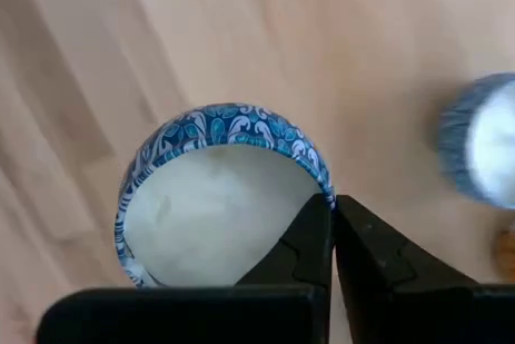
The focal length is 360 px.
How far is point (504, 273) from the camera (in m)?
0.191
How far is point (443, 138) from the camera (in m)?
0.169
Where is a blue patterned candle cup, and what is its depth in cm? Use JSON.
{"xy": [227, 169], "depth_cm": 9.9}
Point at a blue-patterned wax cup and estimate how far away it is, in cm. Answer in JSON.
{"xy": [457, 118], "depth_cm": 16.1}
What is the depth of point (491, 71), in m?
0.183
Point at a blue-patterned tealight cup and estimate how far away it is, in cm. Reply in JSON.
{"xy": [230, 129], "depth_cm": 8.9}
